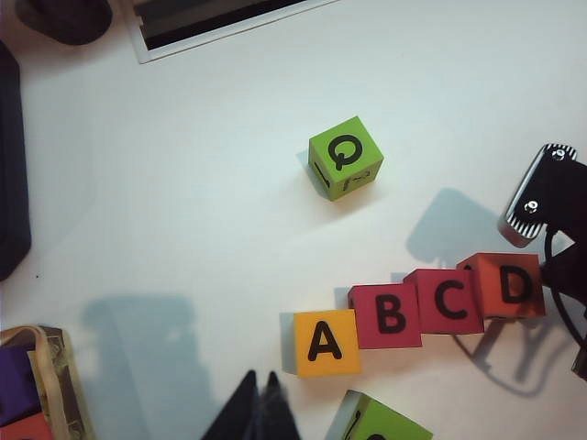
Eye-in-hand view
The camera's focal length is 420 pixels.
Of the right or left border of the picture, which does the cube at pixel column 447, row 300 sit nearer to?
Right.
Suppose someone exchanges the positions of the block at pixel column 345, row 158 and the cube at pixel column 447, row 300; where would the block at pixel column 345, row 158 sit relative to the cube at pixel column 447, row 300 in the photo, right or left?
Right.
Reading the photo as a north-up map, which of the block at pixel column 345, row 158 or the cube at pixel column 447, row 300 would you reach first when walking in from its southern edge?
The cube.
